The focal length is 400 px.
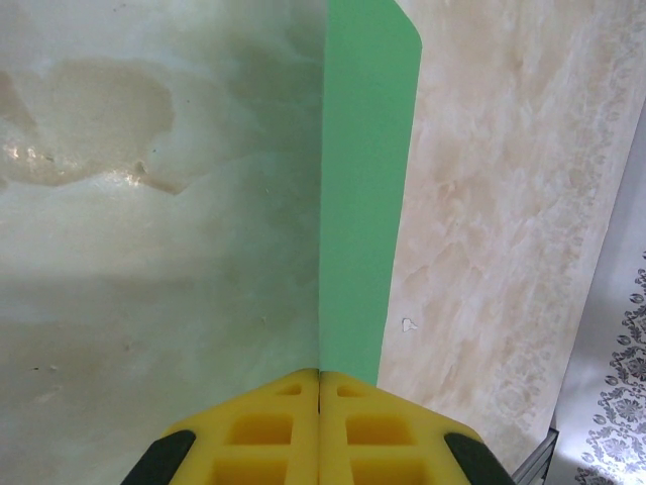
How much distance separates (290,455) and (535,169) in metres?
0.28

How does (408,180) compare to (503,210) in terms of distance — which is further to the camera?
(503,210)

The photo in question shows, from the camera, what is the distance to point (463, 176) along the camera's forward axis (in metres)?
0.20

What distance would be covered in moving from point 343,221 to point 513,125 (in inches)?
5.96

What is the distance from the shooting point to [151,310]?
0.10 m

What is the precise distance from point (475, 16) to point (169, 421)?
0.656 feet

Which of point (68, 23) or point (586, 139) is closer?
point (68, 23)

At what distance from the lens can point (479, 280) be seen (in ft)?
0.81

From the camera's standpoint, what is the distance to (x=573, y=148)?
0.32m

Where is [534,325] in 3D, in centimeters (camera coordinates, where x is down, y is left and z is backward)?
(7.3, -20.0, -36.1)

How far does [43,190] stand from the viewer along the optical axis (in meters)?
0.08

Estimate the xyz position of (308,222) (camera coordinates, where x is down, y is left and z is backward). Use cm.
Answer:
(-0.8, 0.3, -13.3)

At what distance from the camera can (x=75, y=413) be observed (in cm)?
9.4

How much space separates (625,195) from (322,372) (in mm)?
617

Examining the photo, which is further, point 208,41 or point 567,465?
point 567,465

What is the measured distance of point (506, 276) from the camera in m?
0.28

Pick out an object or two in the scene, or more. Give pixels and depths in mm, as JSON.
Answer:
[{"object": "paper", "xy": [363, 202], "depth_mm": 145}]

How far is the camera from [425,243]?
19.0 cm
